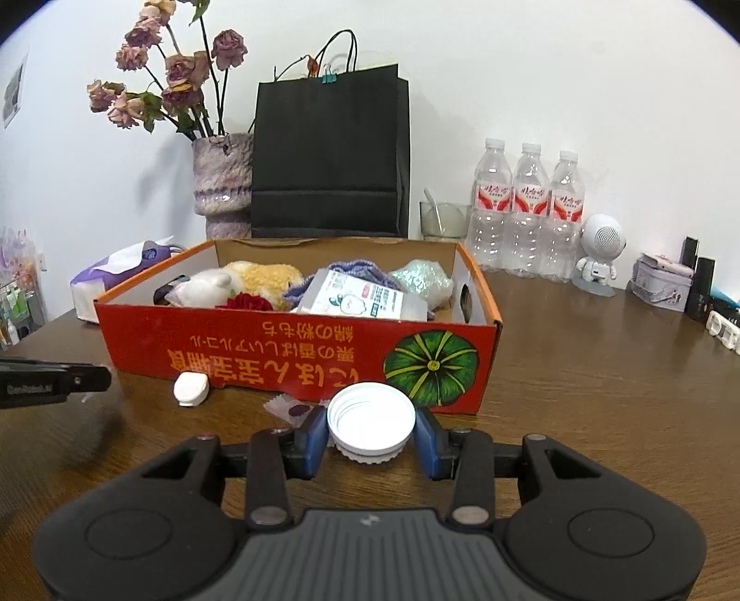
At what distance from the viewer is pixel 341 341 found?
8.23 inches

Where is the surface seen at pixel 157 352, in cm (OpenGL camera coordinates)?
(-17.2, -1.5, -23.8)

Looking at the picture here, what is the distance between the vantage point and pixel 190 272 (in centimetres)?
37.8

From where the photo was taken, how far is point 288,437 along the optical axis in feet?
0.321

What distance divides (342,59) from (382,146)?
0.246 metres

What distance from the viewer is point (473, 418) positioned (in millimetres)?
225

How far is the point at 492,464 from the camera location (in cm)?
7.6

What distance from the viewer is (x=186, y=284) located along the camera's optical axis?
0.941ft

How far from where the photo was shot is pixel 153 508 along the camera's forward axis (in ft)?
0.164

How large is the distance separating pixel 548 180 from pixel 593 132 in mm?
146

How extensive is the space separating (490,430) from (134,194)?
3.252 feet

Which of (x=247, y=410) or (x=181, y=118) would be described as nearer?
(x=247, y=410)

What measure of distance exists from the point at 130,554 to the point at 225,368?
0.209 m

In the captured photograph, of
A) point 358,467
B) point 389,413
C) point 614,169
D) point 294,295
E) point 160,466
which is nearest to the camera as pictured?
point 160,466

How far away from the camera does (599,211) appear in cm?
48.6

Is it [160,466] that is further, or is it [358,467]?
[358,467]

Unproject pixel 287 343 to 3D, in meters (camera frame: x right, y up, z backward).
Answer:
(-0.053, -0.006, -0.215)

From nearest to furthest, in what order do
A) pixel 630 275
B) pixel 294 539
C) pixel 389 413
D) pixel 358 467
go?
pixel 294 539
pixel 389 413
pixel 358 467
pixel 630 275

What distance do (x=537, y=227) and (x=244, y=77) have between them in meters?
0.638

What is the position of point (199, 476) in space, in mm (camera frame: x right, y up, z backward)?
(-40, -33, -68)

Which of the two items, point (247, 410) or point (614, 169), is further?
point (614, 169)

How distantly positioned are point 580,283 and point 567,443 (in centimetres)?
41.1

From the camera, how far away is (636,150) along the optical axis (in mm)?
411
